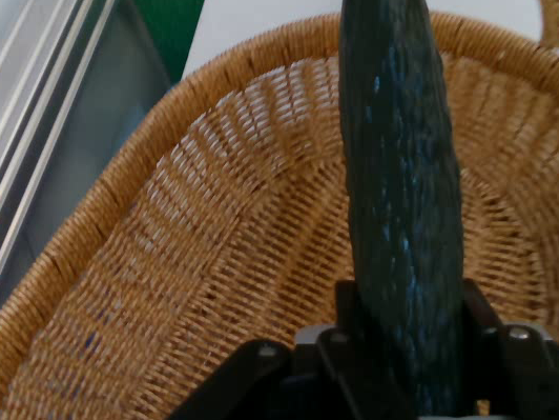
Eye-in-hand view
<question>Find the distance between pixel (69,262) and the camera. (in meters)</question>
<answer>0.320 m</answer>
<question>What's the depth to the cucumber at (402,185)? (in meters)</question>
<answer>0.142 m</answer>
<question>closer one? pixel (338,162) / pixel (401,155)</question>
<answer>Pixel (401,155)</answer>
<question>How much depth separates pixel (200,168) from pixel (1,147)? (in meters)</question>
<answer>0.057 m</answer>
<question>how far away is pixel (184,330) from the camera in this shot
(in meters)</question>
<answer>0.345 m</answer>
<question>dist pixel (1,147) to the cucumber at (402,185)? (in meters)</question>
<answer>0.357 m</answer>
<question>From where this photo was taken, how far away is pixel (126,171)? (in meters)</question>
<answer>0.342 m</answer>
